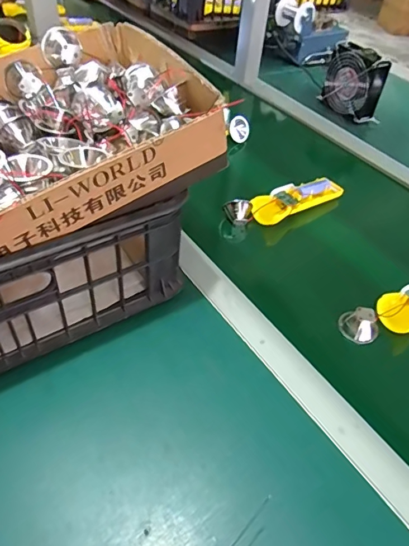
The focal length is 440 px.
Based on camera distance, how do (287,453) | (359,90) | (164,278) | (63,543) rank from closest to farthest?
(63,543) < (287,453) < (164,278) < (359,90)

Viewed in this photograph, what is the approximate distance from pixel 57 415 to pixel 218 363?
0.168m

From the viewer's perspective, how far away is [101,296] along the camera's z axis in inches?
19.31

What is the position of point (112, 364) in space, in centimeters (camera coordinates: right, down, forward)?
(-9.6, 9.5, 45.5)

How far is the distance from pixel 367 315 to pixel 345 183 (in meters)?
0.538

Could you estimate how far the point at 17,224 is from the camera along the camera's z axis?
34.5 cm

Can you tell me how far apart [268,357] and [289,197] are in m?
0.274

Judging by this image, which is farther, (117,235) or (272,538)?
(117,235)

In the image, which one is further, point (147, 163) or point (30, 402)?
point (30, 402)

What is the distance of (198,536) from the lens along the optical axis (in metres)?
0.348

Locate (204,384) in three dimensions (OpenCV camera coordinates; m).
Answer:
(0.000, 0.114, 0.450)

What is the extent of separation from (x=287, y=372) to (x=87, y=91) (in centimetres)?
34.5

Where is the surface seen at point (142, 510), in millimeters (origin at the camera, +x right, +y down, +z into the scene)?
(-51, 195, 361)

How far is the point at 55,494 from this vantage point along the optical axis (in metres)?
0.374

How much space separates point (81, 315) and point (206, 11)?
33.09 inches

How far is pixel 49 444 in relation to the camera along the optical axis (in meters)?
0.401

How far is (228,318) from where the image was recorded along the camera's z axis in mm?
502

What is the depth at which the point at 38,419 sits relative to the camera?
0.413 m

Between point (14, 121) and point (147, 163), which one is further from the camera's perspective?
point (14, 121)

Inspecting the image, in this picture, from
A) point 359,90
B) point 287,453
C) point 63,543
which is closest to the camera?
point 63,543

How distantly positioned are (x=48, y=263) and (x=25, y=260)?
24mm

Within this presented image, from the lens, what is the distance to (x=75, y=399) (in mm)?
430

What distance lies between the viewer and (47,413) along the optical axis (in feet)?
1.374
